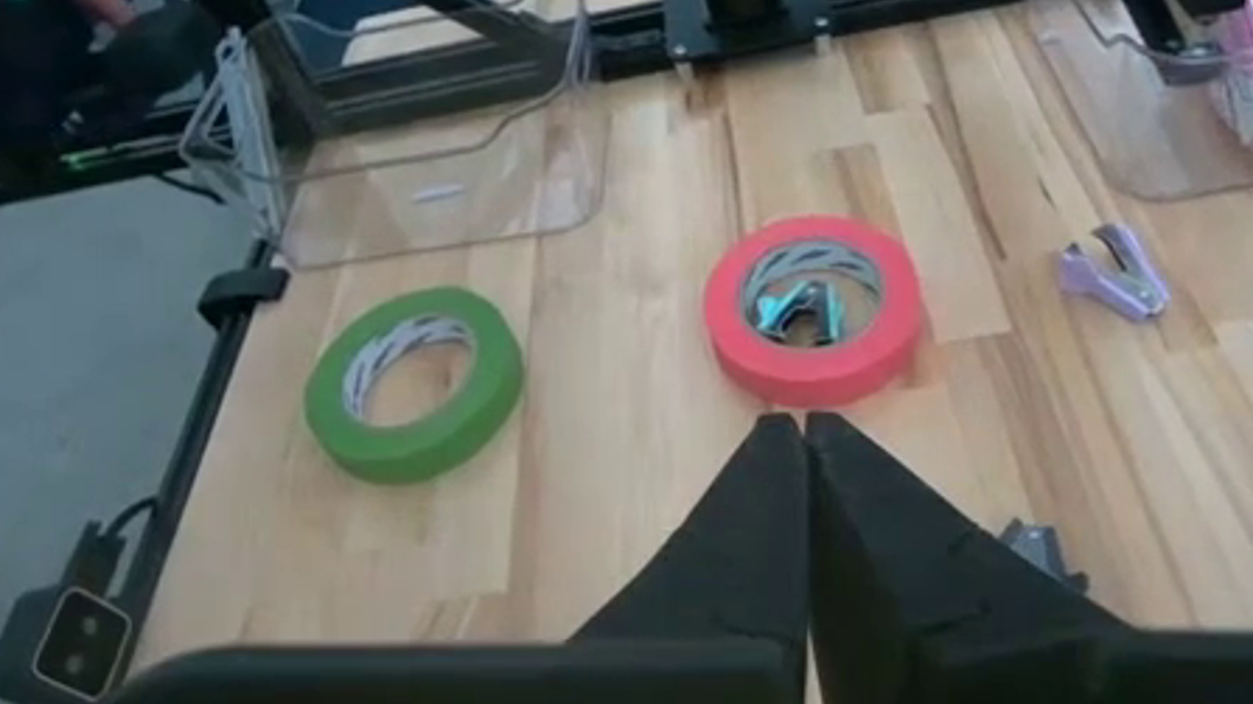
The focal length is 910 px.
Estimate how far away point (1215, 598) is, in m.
0.38
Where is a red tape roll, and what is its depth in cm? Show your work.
Position in the image: (800, 377)
Endpoints: (704, 312), (920, 312)
Span in pixels = 920 - 704 = 216 px
Physical span ≈ 11.6 cm
Depth = focal length × physical span / span in pixels = 910 × 11.6 / 216 = 48.9 cm
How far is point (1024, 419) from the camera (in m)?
0.45
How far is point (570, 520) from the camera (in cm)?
46.0
